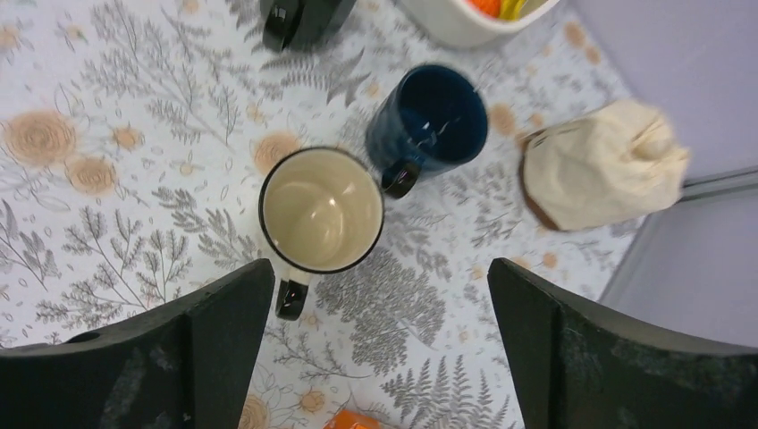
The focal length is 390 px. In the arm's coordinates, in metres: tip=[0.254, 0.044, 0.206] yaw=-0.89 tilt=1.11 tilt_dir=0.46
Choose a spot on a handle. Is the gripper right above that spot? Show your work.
Handle: at (293, 286)
Where the gripper would land: (314, 277)
Gap right in the image: about -0.010 m
Gap up in the image: about -0.006 m
Image right, in the arm's axes = (cos(yaw), sin(yaw)) = (cos(-0.89), sin(-0.89)) = (0.629, -0.777)
Image up, in the arm's axes = (-sin(yaw), cos(yaw)) = (0.777, 0.629)
Move = gap right * image right + gap up * image up = -0.010 * (0.629, -0.777) + (-0.006) * (0.777, 0.629) = (-0.011, 0.004) m
New position = tip + move = (0.254, 0.044) + (-0.011, 0.004) = (0.243, 0.048) m
Distance to move = sqrt((-0.011)^2 + 0.004^2) = 0.012 m
Lined up (within 0.02 m)? 0.012 < 0.02, so yes
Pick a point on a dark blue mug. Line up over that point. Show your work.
Dark blue mug: at (427, 127)
Where the gripper would land: (314, 277)
Gap right in the image: about 0.128 m
Gap up in the image: about 0.154 m
Image right, in the arm's axes = (cos(yaw), sin(yaw)) = (cos(-0.89), sin(-0.89)) = (0.629, -0.777)
Image up, in the arm's axes = (-sin(yaw), cos(yaw)) = (0.777, 0.629)
Move = gap right * image right + gap up * image up = 0.128 * (0.629, -0.777) + 0.154 * (0.777, 0.629) = (0.200, -0.003) m
New position = tip + move = (0.254, 0.044) + (0.200, -0.003) = (0.454, 0.041) m
Distance to move = sqrt(0.200^2 + (-0.003)^2) = 0.200 m
Lined up before the move (within 0.02 m)? 0.200 >= 0.02, so no
